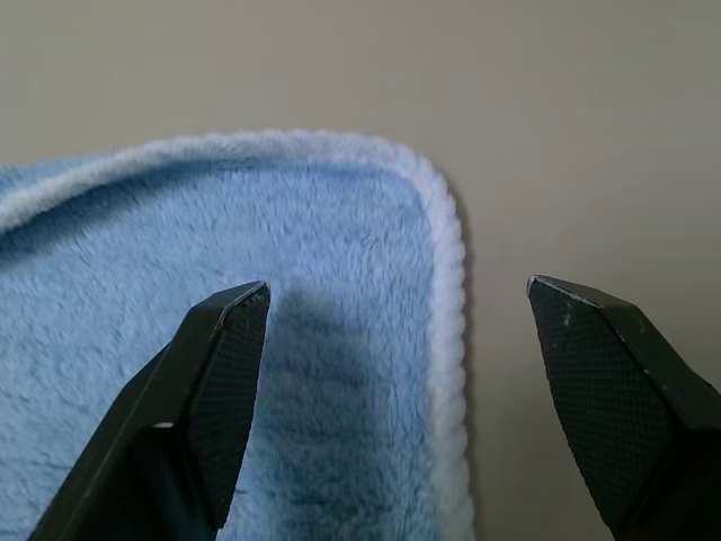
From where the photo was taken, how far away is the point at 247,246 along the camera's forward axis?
0.123 metres

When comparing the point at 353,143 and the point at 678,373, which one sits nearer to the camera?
the point at 678,373

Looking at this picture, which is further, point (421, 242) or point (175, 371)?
point (421, 242)

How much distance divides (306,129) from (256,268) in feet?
0.158

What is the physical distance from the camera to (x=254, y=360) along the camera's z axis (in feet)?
0.284

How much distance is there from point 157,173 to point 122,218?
1.6 centimetres

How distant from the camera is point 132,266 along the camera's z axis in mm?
122

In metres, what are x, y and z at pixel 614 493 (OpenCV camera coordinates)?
(0.041, 0.035, 0.069)

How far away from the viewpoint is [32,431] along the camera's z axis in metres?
0.105

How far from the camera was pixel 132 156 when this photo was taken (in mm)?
126

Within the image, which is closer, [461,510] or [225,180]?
[461,510]

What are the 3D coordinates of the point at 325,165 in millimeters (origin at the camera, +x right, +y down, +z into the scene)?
(-9, -30, 128)

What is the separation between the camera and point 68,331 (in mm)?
114

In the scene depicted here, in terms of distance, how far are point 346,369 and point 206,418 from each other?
46 mm

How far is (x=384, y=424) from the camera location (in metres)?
0.098

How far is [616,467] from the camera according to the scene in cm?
6.8

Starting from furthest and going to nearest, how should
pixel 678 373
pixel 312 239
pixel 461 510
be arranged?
1. pixel 312 239
2. pixel 461 510
3. pixel 678 373

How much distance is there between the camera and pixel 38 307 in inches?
4.59

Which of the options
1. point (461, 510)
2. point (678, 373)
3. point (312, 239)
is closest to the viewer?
point (678, 373)

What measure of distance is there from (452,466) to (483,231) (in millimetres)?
59

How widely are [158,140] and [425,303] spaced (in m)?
0.095

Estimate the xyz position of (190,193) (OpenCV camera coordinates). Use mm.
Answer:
(-47, -22, 128)

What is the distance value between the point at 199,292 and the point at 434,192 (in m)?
0.070
